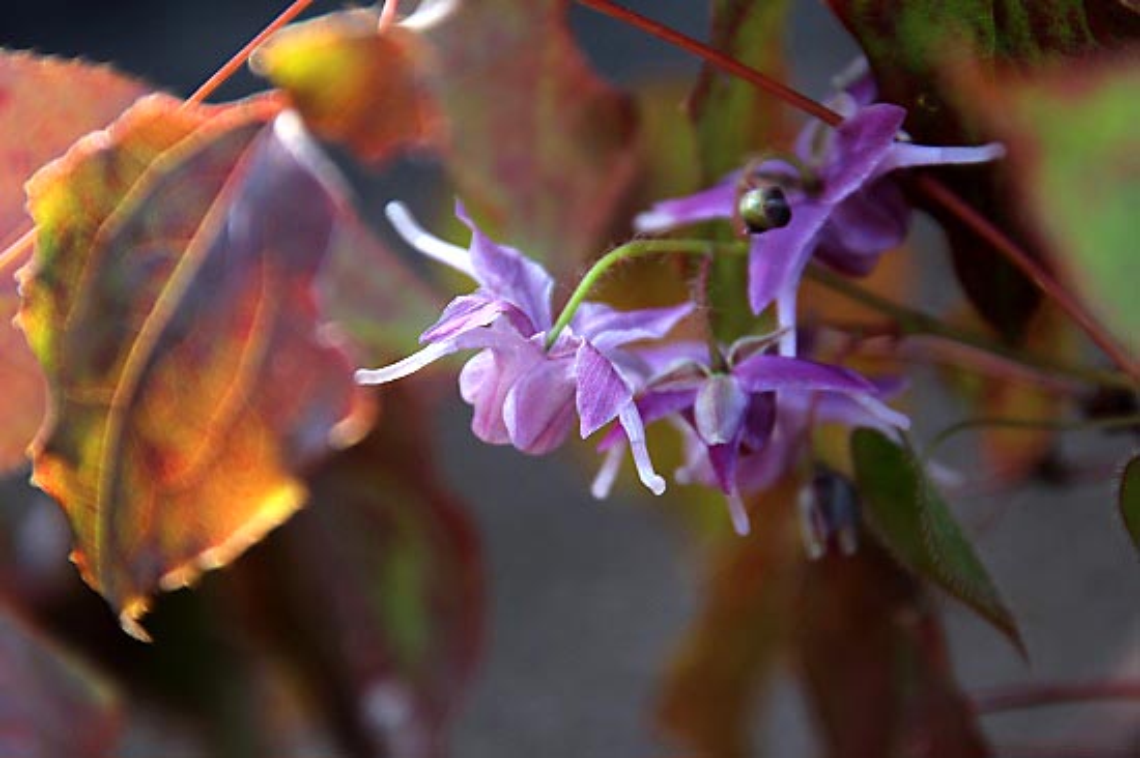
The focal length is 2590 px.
<question>Find the distance between the cluster of purple flowers and the camera. No need to be exact.</question>
<answer>9 in</answer>
<question>Now find how far the reddish leaf at 183,338 is from the small green leaflet at 923,527. No need to be exact.</question>
<answer>3 in</answer>
<question>How far does the reddish leaf at 183,338 lie from the point of view of this shot? No need to be exact.</question>
<answer>10 in</answer>
<question>Please report the distance between the lens and the purple petal at 799,375. No need to be exact.</question>
<answer>9 in</answer>
<question>Which object has the greater depth, the spot at 571,69 or the spot at 600,406?</question>
<answer>The spot at 571,69</answer>
<question>is the camera less than 4.9 in away from the small green leaflet at 923,527</question>
<answer>No</answer>
